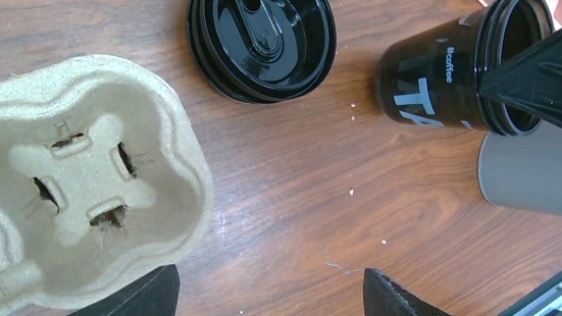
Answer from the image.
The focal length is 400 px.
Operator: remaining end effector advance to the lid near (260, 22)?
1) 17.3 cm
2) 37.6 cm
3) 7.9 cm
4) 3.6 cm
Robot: 1) 17.3 cm
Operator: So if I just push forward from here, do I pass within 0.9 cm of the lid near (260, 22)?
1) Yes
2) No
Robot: 2) No
